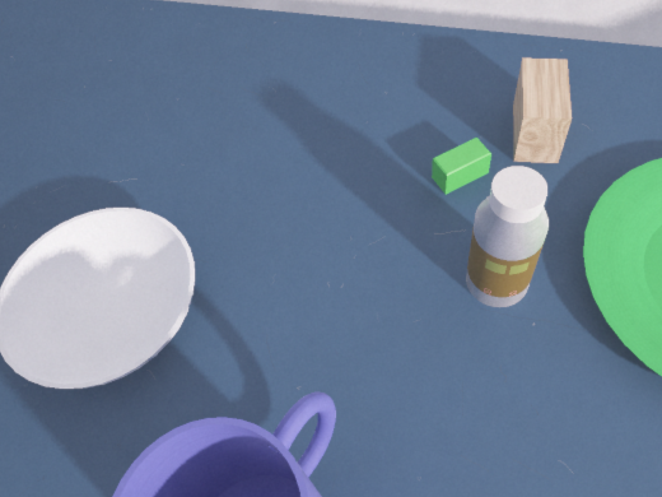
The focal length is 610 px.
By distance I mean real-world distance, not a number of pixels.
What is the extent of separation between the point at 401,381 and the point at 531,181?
0.151m

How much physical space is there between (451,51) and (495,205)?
26.1cm

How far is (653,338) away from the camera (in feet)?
1.229

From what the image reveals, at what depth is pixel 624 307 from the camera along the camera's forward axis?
386 mm

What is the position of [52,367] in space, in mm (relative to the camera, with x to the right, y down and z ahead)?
(-181, 77, 407)

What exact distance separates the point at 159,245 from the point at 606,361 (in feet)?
1.032

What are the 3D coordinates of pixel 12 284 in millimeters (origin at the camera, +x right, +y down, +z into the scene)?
(-217, 25, 426)

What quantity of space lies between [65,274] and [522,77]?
366 millimetres

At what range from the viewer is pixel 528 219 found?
333 mm

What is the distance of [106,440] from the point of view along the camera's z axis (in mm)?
395

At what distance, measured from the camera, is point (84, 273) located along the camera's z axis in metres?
0.455

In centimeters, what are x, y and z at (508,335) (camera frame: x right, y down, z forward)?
(11.7, 5.7, 39.9)

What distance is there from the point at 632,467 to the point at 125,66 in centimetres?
52.6

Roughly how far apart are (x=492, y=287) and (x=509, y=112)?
0.181 meters

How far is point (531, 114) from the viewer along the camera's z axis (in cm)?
43.1

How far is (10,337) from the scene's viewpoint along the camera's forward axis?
41.0 centimetres

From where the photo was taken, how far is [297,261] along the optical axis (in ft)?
1.468

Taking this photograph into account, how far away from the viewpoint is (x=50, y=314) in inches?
17.25

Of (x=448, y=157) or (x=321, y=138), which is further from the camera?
(x=321, y=138)
